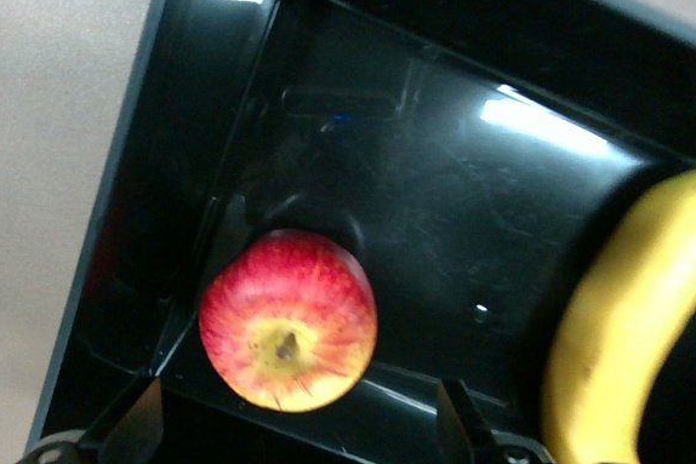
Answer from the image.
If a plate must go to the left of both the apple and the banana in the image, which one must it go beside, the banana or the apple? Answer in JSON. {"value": "the apple"}
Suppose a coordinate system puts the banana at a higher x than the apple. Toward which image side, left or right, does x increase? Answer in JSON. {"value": "right"}
